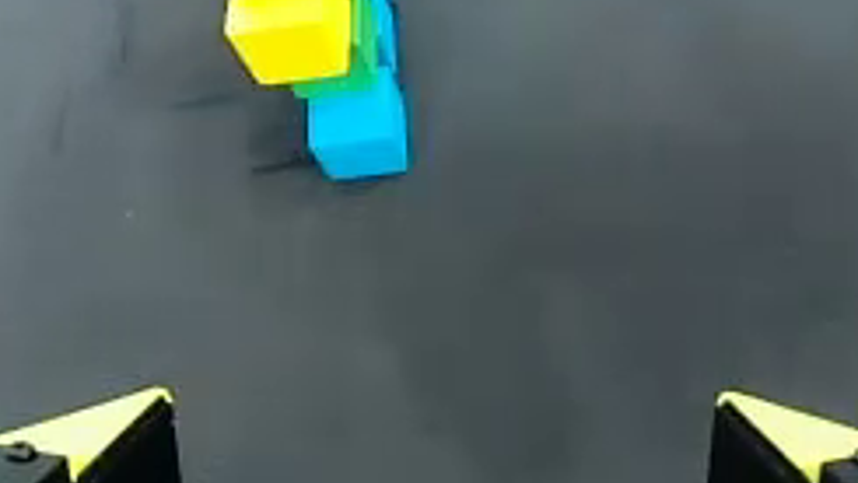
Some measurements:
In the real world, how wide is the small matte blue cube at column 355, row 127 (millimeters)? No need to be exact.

33 millimeters.

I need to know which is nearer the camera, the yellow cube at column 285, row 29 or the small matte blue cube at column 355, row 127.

The yellow cube.

